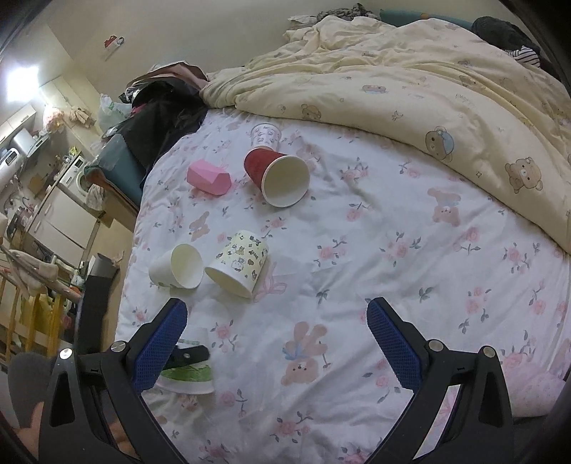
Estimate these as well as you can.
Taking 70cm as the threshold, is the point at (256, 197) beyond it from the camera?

no

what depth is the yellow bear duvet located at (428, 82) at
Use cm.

29.1cm

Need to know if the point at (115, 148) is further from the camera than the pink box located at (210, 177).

yes

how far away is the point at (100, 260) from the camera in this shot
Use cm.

120.5cm

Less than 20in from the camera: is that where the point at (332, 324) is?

yes

